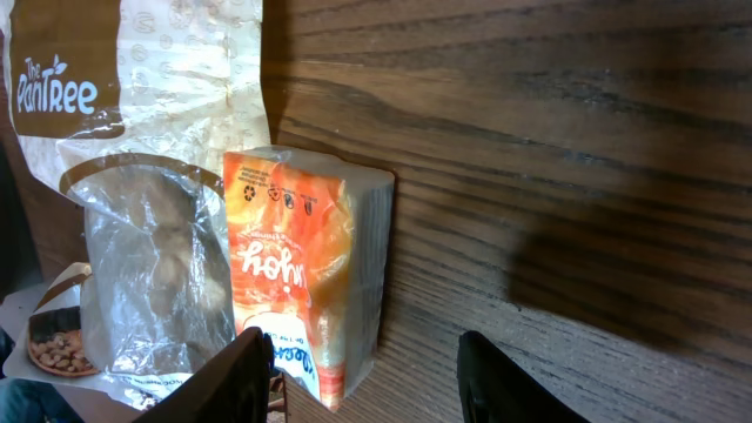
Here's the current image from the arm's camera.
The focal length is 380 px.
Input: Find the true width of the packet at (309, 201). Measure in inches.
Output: about 2.0 in
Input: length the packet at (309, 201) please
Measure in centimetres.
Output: about 7.0 cm
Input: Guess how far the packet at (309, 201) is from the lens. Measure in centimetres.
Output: about 10.1 cm
